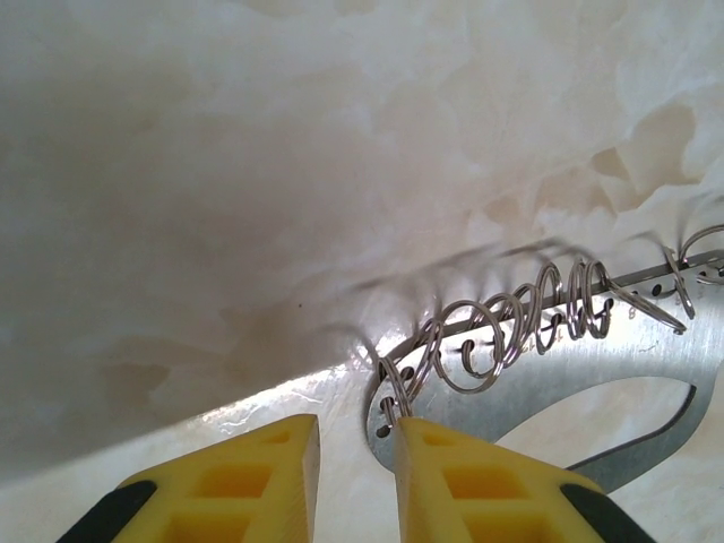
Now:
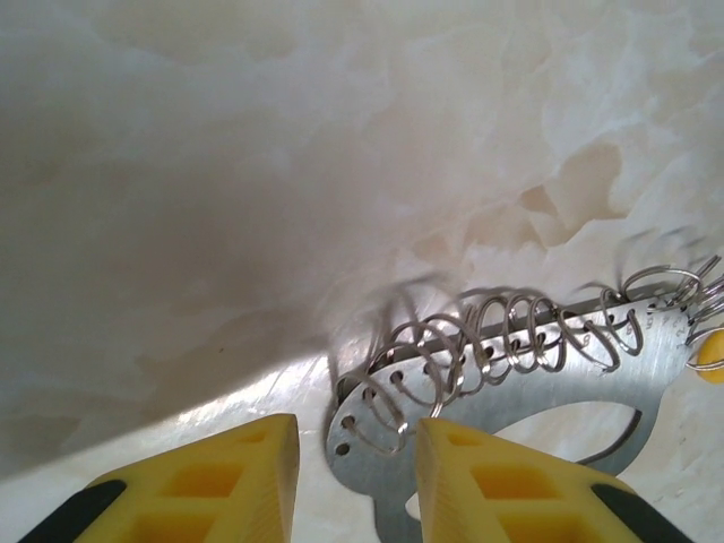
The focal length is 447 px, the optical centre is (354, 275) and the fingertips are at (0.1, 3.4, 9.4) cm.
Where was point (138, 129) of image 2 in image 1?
[231, 82]
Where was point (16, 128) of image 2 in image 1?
[122, 79]
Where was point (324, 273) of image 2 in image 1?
[400, 231]
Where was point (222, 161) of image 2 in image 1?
[306, 116]
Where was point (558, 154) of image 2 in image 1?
[631, 115]
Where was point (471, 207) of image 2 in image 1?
[543, 168]
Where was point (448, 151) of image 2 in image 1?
[523, 109]
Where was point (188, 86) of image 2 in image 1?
[277, 40]
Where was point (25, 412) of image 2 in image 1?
[120, 359]
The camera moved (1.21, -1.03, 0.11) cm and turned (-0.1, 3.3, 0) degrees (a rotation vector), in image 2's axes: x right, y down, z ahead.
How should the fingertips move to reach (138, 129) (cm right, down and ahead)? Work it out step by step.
Same point in image 1: (231, 82)
Lens distortion: small
With the camera's turn undone = (231, 82) rotated by (0.1, -3.3, 0) degrees = (203, 78)
Shift in x = 203 - 138 = 65 px
Pixels from centre = 203 - 354 = -151 px
Depth = (focal length · move right - pixels from centre · move ahead) / shift = (447 · 1.21 - (-151) · 0.11) / 65 = (540.87 - (-16.61)) / 65 = 557.48 / 65 = 8.6 cm
Right of the camera = (x - centre x) · depth / focal length = (138 - 354) · 8.6 / 447 = -4.2 cm
Down from the camera = (y - centre y) · depth / focal length = (129 - 275) · 8.6 / 447 = -2.8 cm
From the fingertips = (right, down, depth) - fingertips = (-4.2, -2.8, 8.6) - (0.1, 3.4, 9.4) = (-4.3, -6.2, -0.8) cm
Would closing now pinch that exact spot? no
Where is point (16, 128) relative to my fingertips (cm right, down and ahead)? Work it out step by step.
Same point in image 1: (122, 79)
Lens distortion: small
With the camera's turn undone = (122, 79) rotated by (0.1, -3.3, 0) degrees = (88, 72)
Shift in x = 88 - 16 = 72 px
Pixels from centre = 88 - 354 = -266 px
Depth = (focal length · move right - pixels from centre · move ahead) / shift = (447 · 1.21 - (-266) · 0.11) / 72 = (540.87 - (-29.26)) / 72 = 570.13 / 72 = 7.9 cm
Right of the camera = (x - centre x) · depth / focal length = (16 - 354) · 7.9 / 447 = -6.0 cm
Down from the camera = (y - centre y) · depth / focal length = (128 - 275) · 7.9 / 447 = -2.6 cm
From the fingertips = (right, down, depth) - fingertips = (-6.0, -2.6, 7.9) - (0.1, 3.4, 9.4) = (-6.1, -6.0, -1.5) cm
Would closing now pinch that exact spot? no
